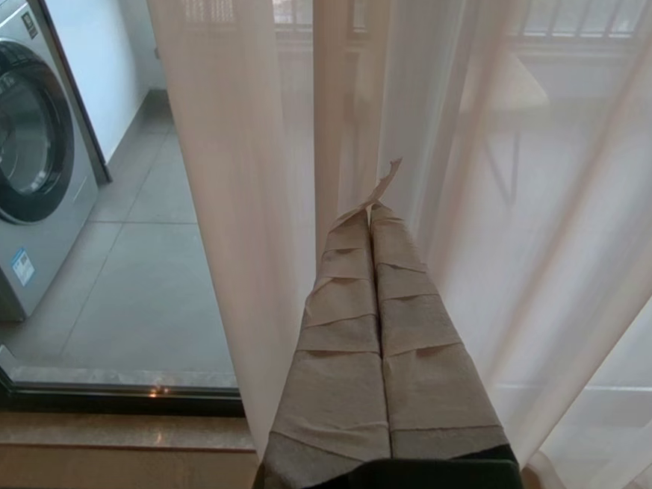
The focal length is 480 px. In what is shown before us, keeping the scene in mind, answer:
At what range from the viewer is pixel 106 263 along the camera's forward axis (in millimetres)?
1489

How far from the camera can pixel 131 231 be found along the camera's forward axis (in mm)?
1574

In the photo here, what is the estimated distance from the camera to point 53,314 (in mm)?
1374

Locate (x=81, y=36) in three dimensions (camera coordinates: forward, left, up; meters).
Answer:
(1.497, 0.755, 0.639)

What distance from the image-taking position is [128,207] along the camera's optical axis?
1.637m

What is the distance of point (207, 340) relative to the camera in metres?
1.317

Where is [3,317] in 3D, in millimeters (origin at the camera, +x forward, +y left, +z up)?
(1319, 879, -200)

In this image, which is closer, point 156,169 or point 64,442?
point 64,442

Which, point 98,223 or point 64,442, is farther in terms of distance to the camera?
point 98,223

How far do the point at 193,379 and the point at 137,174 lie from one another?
847mm

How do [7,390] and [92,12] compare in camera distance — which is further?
[92,12]

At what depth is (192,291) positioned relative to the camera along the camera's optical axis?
142.0 centimetres

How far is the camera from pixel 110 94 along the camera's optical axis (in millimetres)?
1688

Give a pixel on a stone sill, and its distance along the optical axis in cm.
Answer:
[103,431], 113.3 cm

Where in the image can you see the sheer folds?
[594,196]

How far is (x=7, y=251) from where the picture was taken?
1210 mm

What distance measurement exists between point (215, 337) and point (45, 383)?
0.420 m

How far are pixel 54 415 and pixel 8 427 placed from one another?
0.101 metres

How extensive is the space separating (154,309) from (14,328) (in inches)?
14.74
